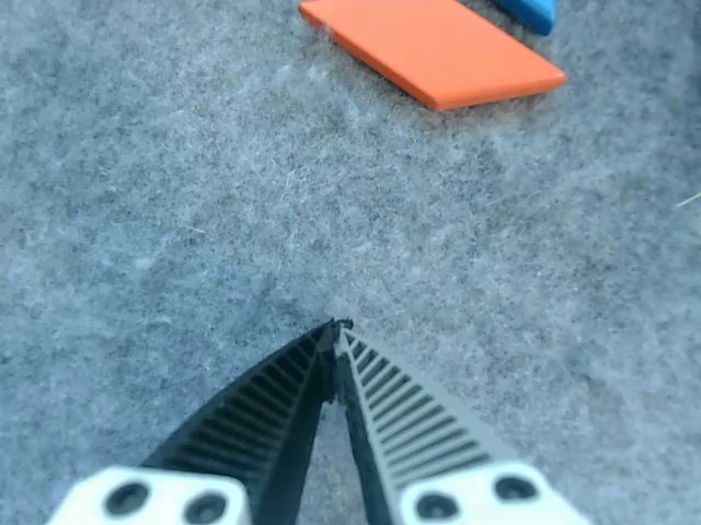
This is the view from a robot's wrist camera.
Along the camera's viewing axis, the orange parallelogram at (433, 49) is five inches out.
The range from the camera to the surface at (335, 202) is six inches.
From the viewpoint of this photo, the surface at (214, 258) is six inches away.
The surface at (230, 148) is at a depth of six inches.
The surface at (574, 47) is at a depth of five inches.
The distance from the camera to the surface at (620, 434) is five inches.
The vector from the surface at (139, 387) to the surface at (257, 240) has a length of two inches.
